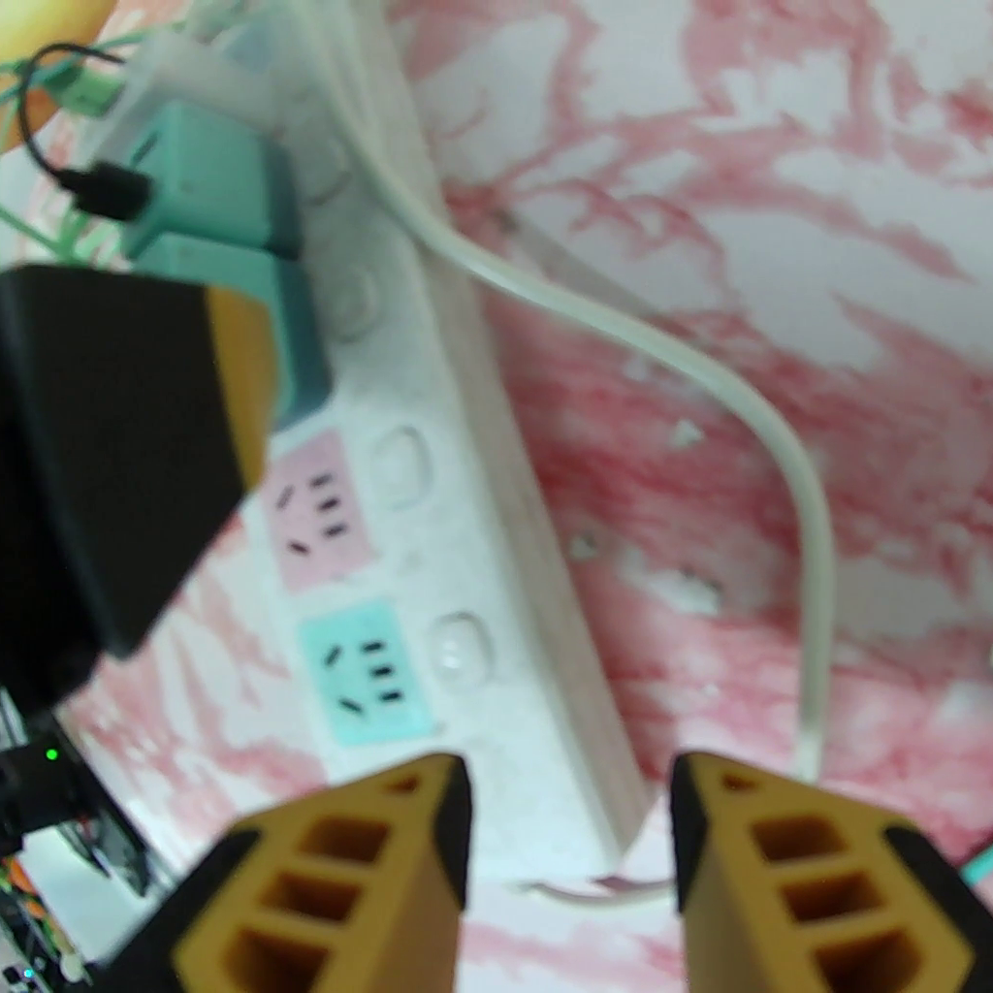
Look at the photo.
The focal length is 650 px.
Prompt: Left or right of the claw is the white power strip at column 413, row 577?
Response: left

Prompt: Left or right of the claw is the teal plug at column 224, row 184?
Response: left

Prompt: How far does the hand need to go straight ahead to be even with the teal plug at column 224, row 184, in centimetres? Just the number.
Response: 8.6

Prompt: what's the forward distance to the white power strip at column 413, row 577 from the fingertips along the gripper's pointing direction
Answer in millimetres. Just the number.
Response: 54

